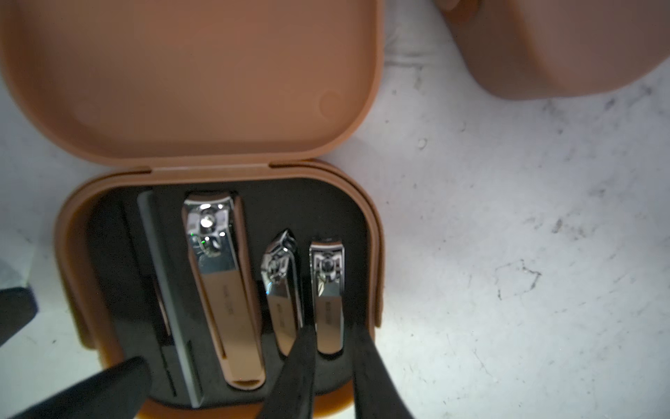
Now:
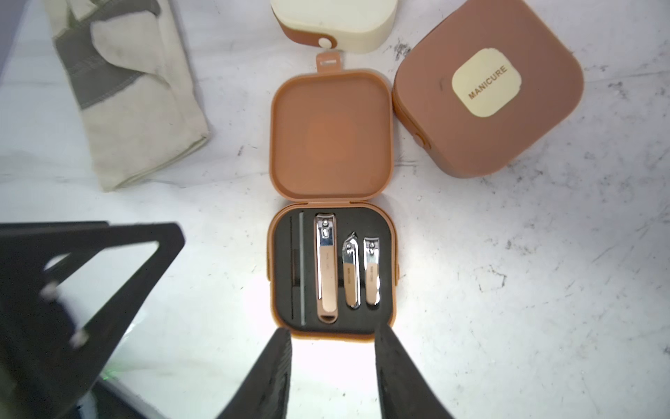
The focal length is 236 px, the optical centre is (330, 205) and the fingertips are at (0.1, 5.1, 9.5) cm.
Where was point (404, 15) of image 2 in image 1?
out of view
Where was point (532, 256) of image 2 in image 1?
[585, 241]
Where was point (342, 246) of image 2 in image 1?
[260, 262]
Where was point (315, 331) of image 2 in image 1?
[225, 405]
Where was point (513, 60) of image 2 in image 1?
out of view
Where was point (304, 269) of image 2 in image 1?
[179, 315]
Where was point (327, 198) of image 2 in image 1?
[207, 155]
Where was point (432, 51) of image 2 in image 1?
out of view
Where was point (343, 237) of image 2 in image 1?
[262, 243]
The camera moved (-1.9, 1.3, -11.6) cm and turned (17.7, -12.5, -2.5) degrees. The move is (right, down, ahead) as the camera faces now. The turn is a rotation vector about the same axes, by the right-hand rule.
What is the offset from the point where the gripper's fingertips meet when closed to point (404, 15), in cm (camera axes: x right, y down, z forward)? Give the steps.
In image 1: out of view, so can't triangulate
Estimated depth ~ 20.4 cm
Right of the camera ~ 6.4 cm
Down from the camera ~ -15.3 cm
Offset = (right, down, depth) - fingertips = (6.4, -15.3, 20.4) - (0.1, 5.1, 9.5) = (6.3, -20.4, 10.9) cm
Between the fingers? no
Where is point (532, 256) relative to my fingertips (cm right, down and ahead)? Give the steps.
In image 1: (585, 241)
Lens distortion: small
With the camera's turn undone = (585, 241) rotated by (-17.7, 12.5, 2.5) degrees = (786, 373)
Shift in x = 786 - 532 = 254 px
Pixels from centre = 786 - 330 = 456 px
Depth = (focal length * move right - pixels from centre * move ahead) / shift = (236 * (-1.9) - 456 * (-11.6)) / 254 = (-448.4 - (-5289.6)) / 254 = 4841.2 / 254 = 19.1 cm
Right of the camera ~ 16.4 cm
Down from the camera ~ 3.9 cm
Offset = (right, down, depth) - fingertips = (16.4, 3.9, 19.1) - (0.1, 5.1, 9.5) = (16.3, -1.2, 9.6) cm
Between the fingers? no
